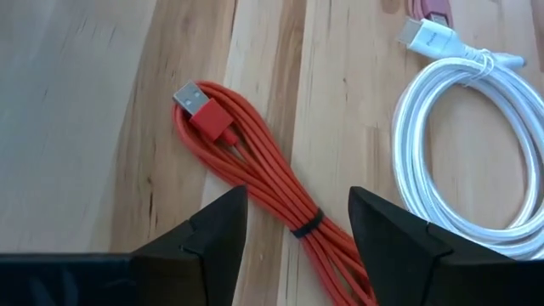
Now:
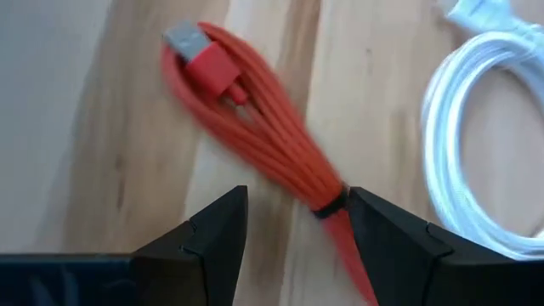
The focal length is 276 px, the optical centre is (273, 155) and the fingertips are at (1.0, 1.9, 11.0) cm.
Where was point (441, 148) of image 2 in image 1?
[408, 155]
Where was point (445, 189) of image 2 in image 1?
[415, 191]
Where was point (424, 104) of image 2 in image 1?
[394, 120]
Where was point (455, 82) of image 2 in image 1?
[418, 100]
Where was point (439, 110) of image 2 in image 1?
[405, 124]
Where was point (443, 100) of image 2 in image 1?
[409, 116]
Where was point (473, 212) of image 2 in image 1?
[442, 210]
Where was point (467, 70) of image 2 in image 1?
[428, 90]
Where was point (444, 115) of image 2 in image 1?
[411, 127]
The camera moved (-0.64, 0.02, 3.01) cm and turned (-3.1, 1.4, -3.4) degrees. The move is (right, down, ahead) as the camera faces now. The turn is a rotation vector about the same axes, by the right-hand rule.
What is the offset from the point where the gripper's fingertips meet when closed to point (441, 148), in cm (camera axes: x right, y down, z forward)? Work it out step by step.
Match in image 1: (408, 155)
Lens distortion: small
Corrected for the turn = (408, 155) rotated by (3.1, -1.4, 3.4) degrees = (400, 148)
Disparity in x = 400 - 441 = -41 px
Pixels from centre = 400 - 273 = 127 px
Depth = (focal length × move right - pixels from centre × move ahead) / disparity = (276 × (-0.64) - 127 × 3.01) / (-41) = (-176.64 - 382.27) / (-41) = -558.91 / (-41) = 13.6 cm
Right of the camera = (x - centre x) × depth / focal length = (441 - 273) × 13.6 / 276 = 8.3 cm
Down from the camera = (y - centre y) × depth / focal length = (148 - 155) × 13.6 / 276 = -0.3 cm
Offset = (right, down, depth) - fingertips = (8.3, -0.3, 13.6) - (1.0, 1.9, 11.0) = (7.3, -2.2, 2.6) cm
Between the fingers? no
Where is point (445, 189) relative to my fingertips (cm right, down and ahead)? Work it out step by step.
Match in image 1: (415, 191)
Lens distortion: small
Corrected for the turn = (415, 191) rotated by (3.1, -1.4, 3.4) degrees = (404, 184)
Disparity in x = 404 - 445 = -41 px
Pixels from centre = 404 - 273 = 131 px
Depth = (focal length × move right - pixels from centre × move ahead) / disparity = (276 × (-0.64) - 131 × 3.01) / (-41) = (-176.64 - 394.31) / (-41) = -570.95 / (-41) = 13.9 cm
Right of the camera ≈ 8.8 cm
Down from the camera ≈ 1.8 cm
Offset = (right, down, depth) - fingertips = (8.8, 1.8, 13.9) - (1.0, 1.9, 11.0) = (7.8, -0.1, 2.9) cm
Between the fingers? no
